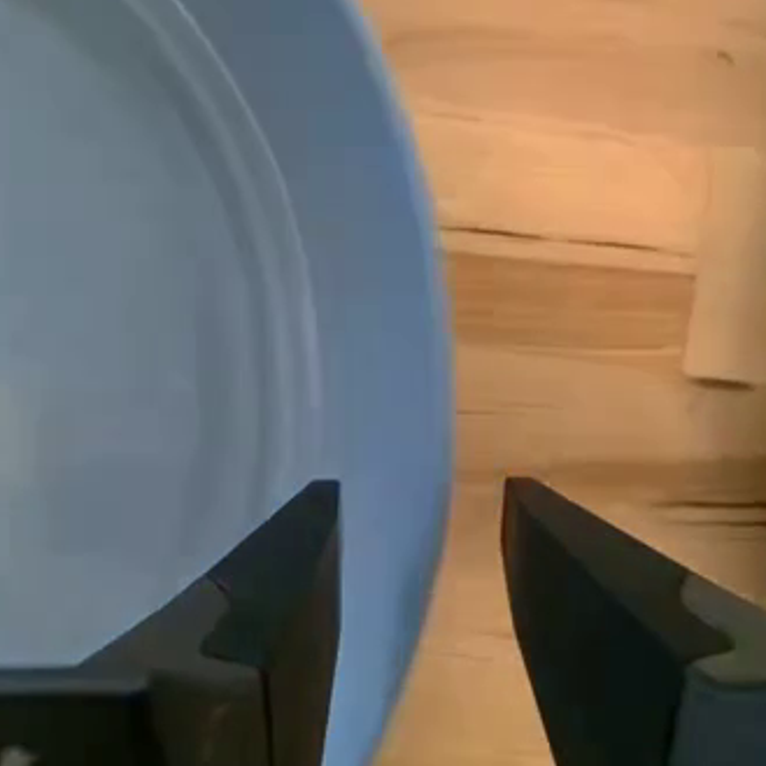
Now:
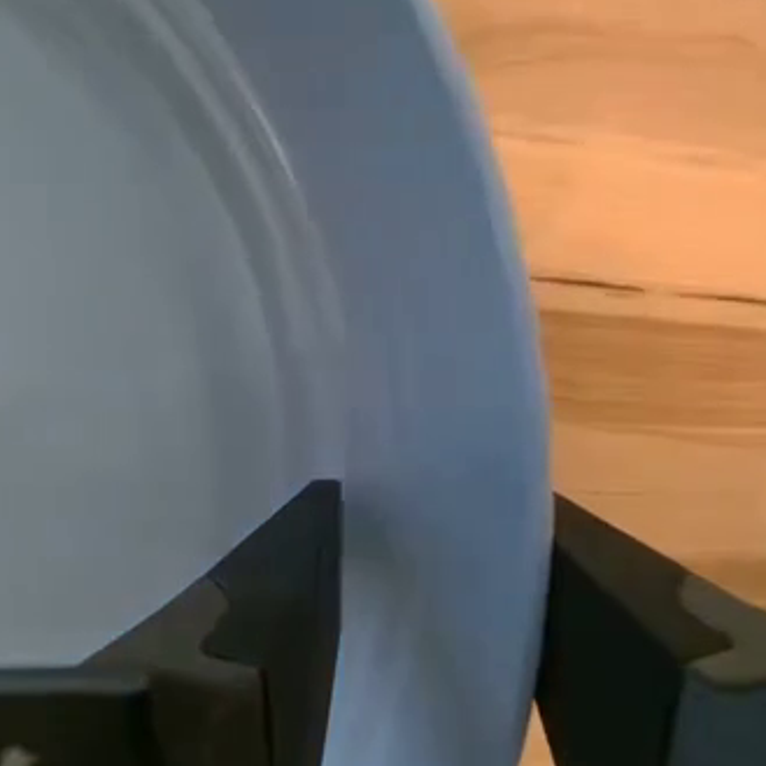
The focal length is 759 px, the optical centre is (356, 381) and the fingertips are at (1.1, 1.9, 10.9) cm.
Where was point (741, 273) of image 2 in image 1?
[622, 225]
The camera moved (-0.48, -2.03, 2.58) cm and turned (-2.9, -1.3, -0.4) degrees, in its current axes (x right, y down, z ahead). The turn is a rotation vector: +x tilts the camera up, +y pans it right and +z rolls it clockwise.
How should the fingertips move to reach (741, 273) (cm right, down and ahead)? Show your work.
In image 1: (622, 225)
Lens distortion: small
Corrected for the turn = (622, 225) rotated by (2.9, 1.3, 0.4) degrees = (646, 185)
Shift in x = 646 - 741 = -95 px
Pixels from centre = 646 - 356 = 290 px
Depth = (focal length * move right - pixels from centre * move ahead) / shift = (759 * (-0.48) - 290 * 2.58) / (-95) = (-364.32 - 748.2) / (-95) = -1112.52 / (-95) = 11.7 cm
Right of the camera = (x - centre x) * depth / focal length = (741 - 356) * 11.7 / 759 = 5.9 cm
Down from the camera = (y - centre y) * depth / focal length = (273 - 381) * 11.7 / 759 = -1.7 cm
From the fingertips = (right, down, depth) - fingertips = (5.9, -1.7, 11.7) - (1.1, 1.9, 10.9) = (4.8, -3.6, 0.8) cm
Between the fingers? no
